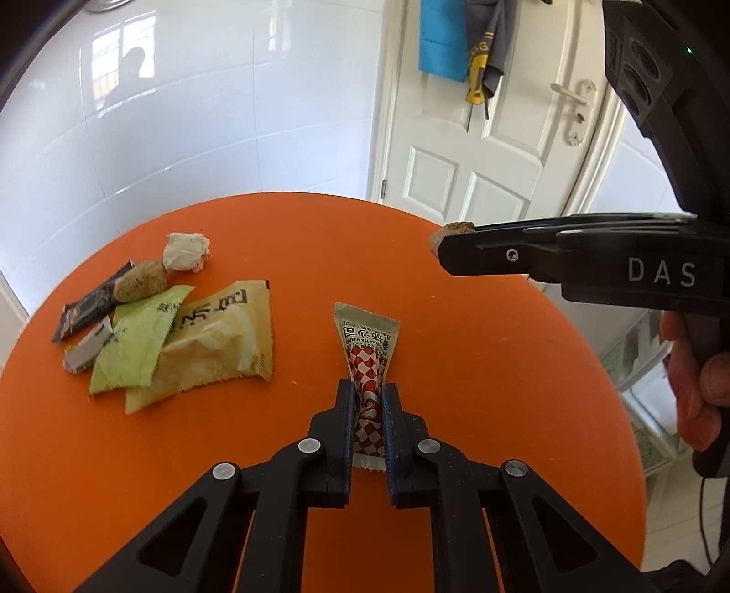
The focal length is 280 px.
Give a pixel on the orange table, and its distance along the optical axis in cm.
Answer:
[456,365], 16.8 cm

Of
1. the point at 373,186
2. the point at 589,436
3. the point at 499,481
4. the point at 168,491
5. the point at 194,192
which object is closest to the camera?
the point at 499,481

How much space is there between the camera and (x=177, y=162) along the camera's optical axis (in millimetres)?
735

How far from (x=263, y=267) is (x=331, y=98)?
1140 mm

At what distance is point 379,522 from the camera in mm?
107

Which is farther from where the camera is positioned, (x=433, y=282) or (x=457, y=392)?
(x=433, y=282)

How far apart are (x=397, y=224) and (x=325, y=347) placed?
153mm

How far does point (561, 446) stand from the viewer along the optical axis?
134 millimetres

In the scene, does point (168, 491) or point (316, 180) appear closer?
point (168, 491)

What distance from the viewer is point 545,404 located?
0.154 meters

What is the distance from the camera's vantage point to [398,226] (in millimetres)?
264

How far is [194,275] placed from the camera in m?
0.195

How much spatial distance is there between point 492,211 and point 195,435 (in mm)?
1156

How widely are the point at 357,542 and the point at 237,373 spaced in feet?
0.351

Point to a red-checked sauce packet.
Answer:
(365, 361)

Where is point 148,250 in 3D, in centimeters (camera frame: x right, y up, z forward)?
(-20.4, 5.6, 21.2)

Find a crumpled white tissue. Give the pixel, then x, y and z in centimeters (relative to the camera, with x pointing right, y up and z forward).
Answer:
(187, 251), at (-13.3, 4.3, 18.4)

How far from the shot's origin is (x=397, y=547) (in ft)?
0.323

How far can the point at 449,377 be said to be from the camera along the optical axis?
0.161m

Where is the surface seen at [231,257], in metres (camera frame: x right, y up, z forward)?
(-0.107, 0.041, 0.212)
